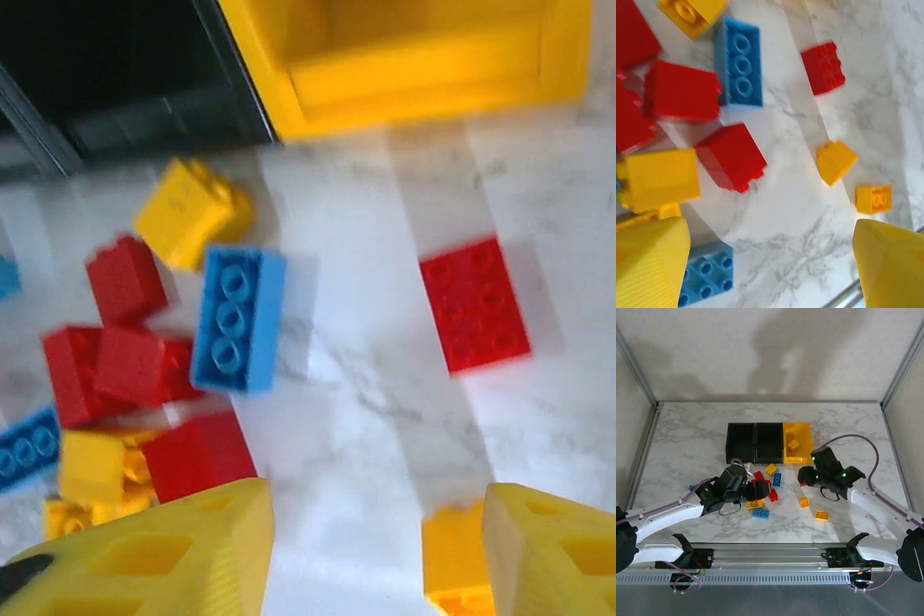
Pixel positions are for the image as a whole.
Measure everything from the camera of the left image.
<question>how much do we shift the wrist sideways to center the fingers on the lone red brick near (474, 304)
In m, please. Round it.</question>
<answer>It comes to 0.03 m to the right.</answer>
<question>Measured only along the gripper's pointing direction, how far away from the fingertips is the lone red brick near (474, 304), in m? Round it.</question>
<answer>About 0.10 m.</answer>
